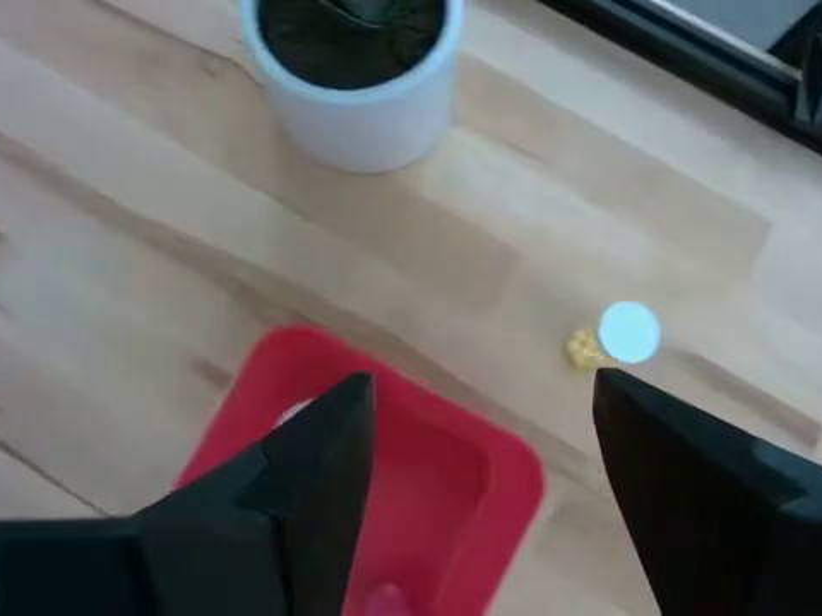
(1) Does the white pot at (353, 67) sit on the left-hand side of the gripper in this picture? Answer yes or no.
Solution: yes
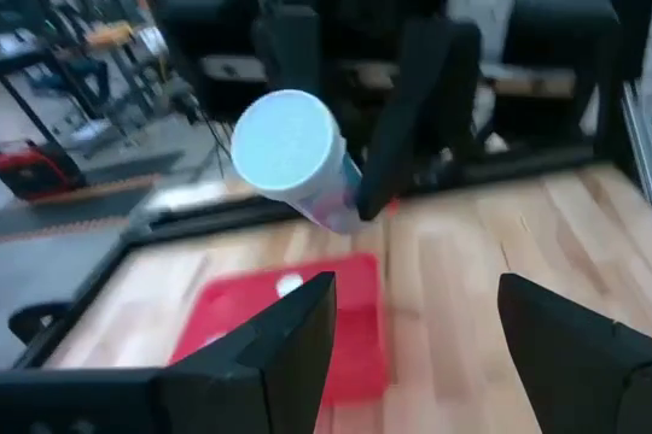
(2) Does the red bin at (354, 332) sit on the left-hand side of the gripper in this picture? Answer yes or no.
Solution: yes
